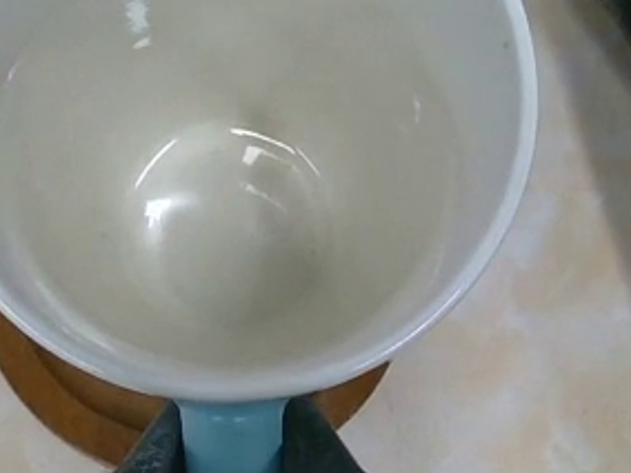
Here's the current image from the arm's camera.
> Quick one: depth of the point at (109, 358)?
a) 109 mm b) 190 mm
a)
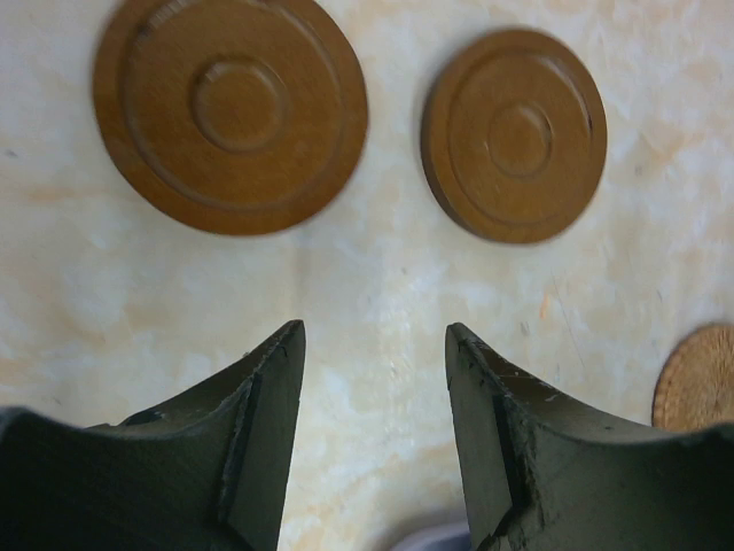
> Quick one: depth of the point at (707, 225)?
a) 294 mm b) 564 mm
a)
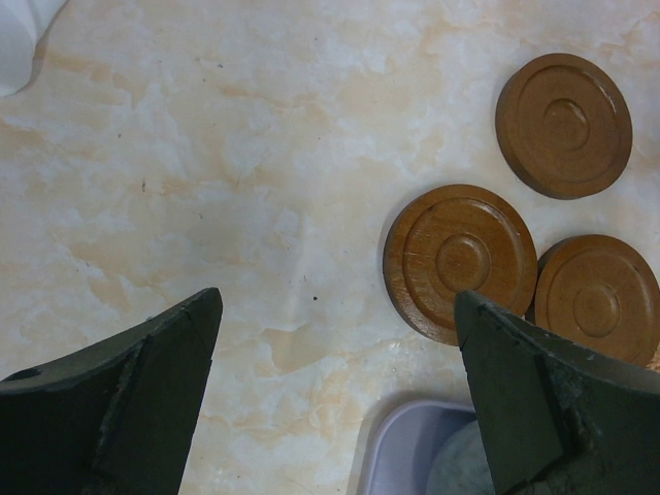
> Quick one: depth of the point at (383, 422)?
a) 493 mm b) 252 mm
b)
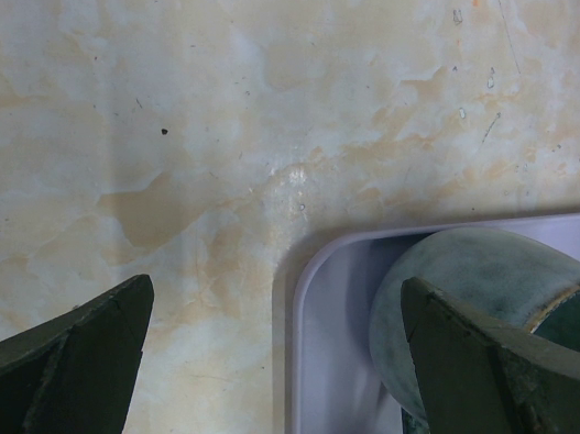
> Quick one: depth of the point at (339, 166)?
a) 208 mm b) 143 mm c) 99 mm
a)
